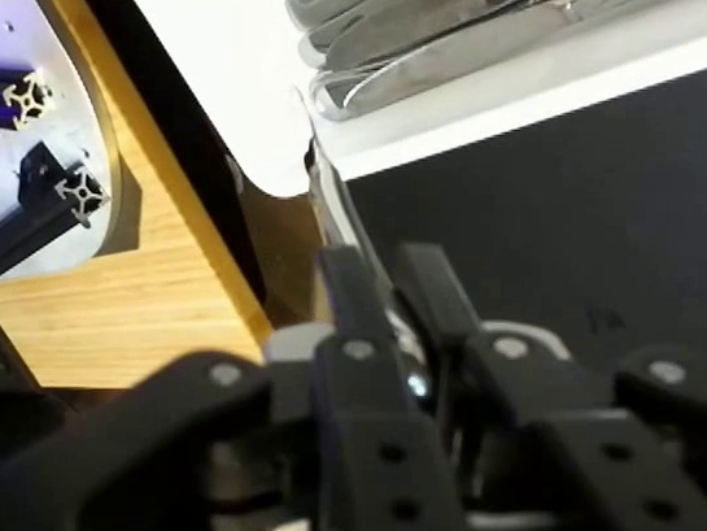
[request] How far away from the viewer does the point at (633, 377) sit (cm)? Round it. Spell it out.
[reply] Thirteen centimetres
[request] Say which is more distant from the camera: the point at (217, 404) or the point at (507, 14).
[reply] The point at (507, 14)
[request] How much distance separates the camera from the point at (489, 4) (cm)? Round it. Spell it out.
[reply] Thirty-four centimetres
